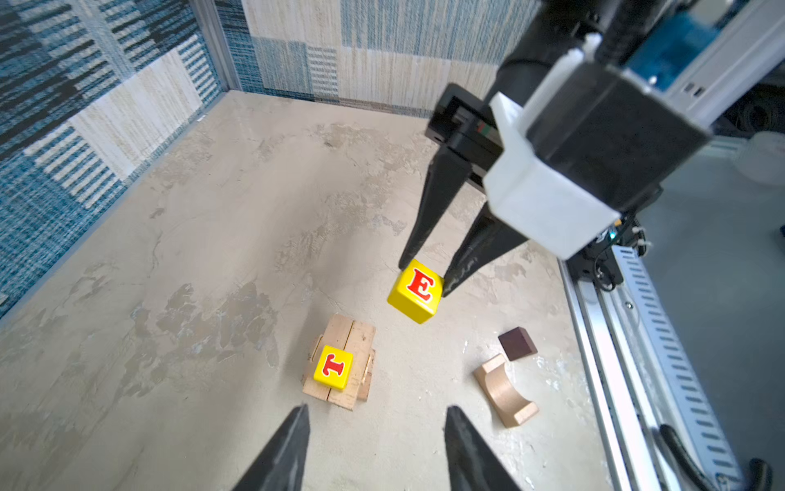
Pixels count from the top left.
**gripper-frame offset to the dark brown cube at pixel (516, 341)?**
6.8 in to the right; 6.7 in down; 7.2 in forward

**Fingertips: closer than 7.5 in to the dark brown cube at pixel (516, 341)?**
No

